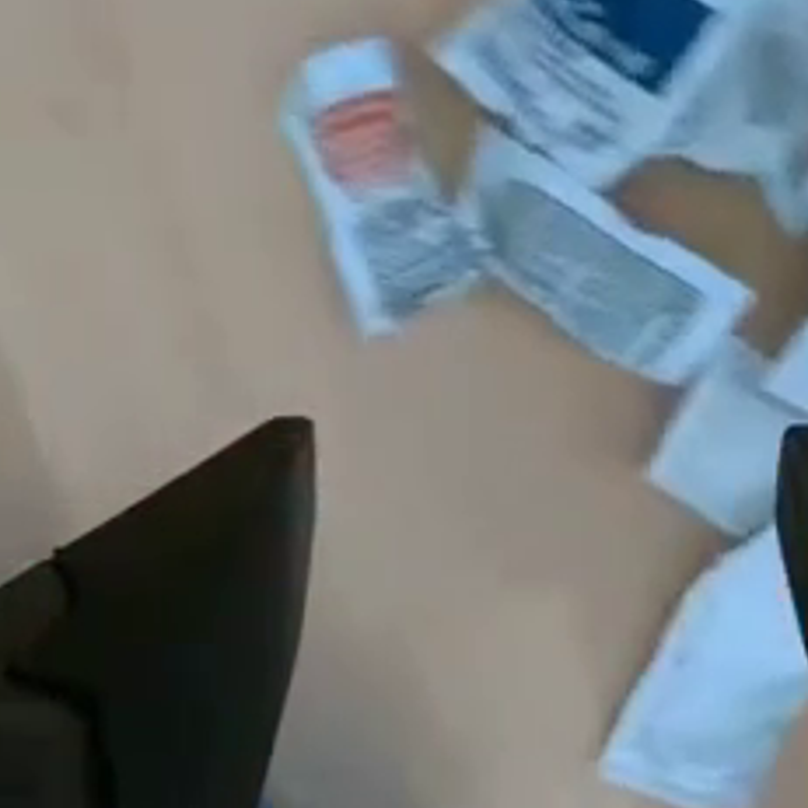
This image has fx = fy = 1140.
Input: Cutting away the image from the bottom up, is the white packet @ column 631, row 295 gone before the small packet @ column 725, row 690?
Output: No.
Input: Is the horizontal gap from the small packet @ column 725, row 690 to the right edge bigger than half the image width?
Output: No.
